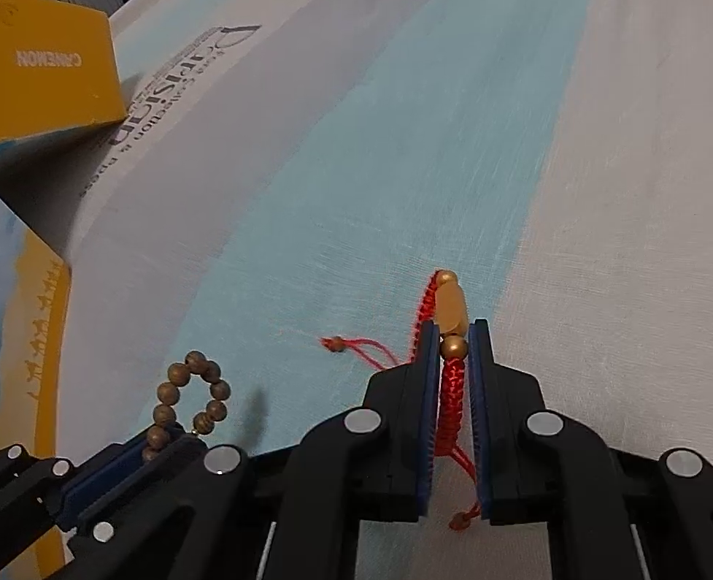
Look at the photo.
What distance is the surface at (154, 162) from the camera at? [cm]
It's about 32.5 centimeters away.
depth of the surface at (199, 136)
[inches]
I'd estimate 12.7 inches.
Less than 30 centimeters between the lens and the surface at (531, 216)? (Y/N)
Y
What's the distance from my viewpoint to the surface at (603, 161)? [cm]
Close to 20.0 centimeters.
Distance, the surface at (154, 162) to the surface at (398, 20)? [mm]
Approximately 237 millimeters.
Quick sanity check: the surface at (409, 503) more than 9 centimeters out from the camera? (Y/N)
N
